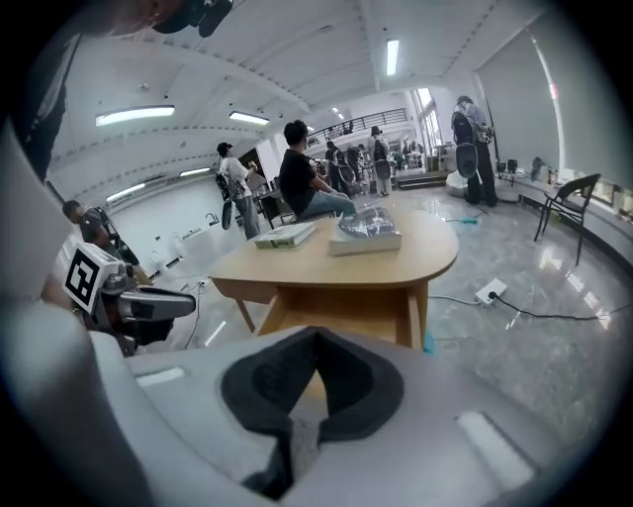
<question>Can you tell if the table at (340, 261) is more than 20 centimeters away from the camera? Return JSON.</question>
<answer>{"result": true}</answer>
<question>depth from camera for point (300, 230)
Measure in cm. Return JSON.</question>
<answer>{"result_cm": 60.1}</answer>
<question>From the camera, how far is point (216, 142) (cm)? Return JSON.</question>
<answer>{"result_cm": 321.3}</answer>
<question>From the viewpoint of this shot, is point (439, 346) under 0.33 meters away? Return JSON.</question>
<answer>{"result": false}</answer>
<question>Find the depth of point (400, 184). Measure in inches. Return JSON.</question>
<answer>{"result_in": 135.5}</answer>
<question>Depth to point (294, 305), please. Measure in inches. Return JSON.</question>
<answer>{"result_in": 17.4}</answer>
